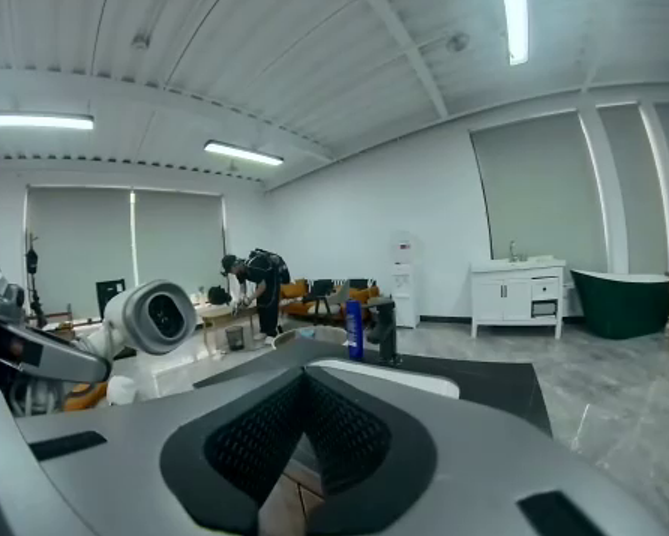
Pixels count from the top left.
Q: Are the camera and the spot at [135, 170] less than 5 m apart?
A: Yes.
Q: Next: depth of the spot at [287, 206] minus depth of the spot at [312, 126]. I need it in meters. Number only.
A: 1.65
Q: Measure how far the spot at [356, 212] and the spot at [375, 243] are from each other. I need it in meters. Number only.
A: 0.62
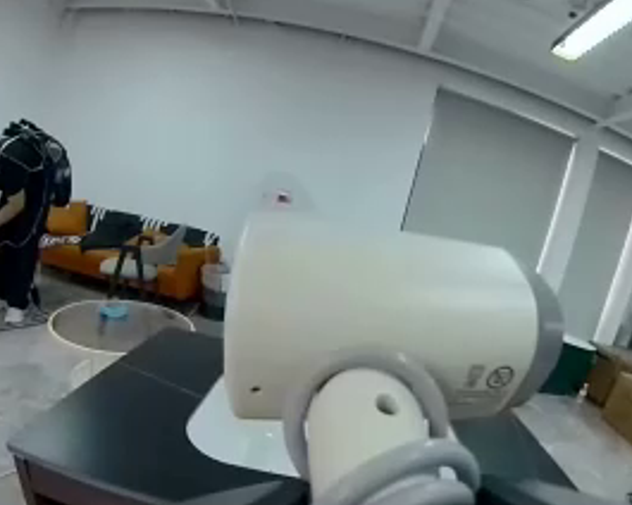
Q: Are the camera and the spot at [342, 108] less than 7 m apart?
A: Yes.
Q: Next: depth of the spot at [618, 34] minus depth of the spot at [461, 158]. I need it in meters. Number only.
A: -1.45
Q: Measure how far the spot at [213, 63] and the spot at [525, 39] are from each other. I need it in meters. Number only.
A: 2.75
